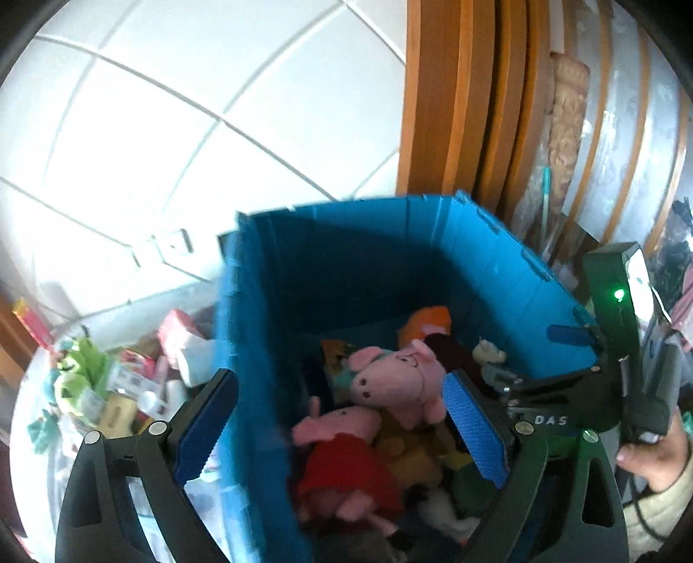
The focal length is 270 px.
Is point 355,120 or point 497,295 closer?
point 497,295

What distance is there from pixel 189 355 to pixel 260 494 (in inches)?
13.34

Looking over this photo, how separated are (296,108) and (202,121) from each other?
0.730 ft

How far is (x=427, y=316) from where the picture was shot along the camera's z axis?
1.600 ft

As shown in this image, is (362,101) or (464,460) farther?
(362,101)

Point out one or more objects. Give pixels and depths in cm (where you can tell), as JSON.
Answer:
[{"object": "white tiled wall", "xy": [182, 143], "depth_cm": 46.4}, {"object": "red dress", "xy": [346, 459], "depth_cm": 22.7}, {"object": "green toy", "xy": [73, 381]}]

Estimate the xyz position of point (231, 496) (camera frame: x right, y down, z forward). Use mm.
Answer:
(-67, 122, 117)

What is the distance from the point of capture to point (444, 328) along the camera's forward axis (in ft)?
1.55

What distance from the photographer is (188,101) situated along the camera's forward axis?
1.319 feet

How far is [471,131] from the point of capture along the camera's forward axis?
51.9 centimetres

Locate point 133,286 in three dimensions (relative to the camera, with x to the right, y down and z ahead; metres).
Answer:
(-0.645, -0.028, 0.641)

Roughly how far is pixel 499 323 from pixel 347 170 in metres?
0.54

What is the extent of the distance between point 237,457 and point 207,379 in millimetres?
379

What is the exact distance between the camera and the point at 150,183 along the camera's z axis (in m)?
0.49

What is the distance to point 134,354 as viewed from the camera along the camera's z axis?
1.434 ft

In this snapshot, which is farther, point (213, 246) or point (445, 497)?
point (213, 246)

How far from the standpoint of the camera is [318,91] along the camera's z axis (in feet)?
1.61

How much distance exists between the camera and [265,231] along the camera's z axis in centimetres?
40.5
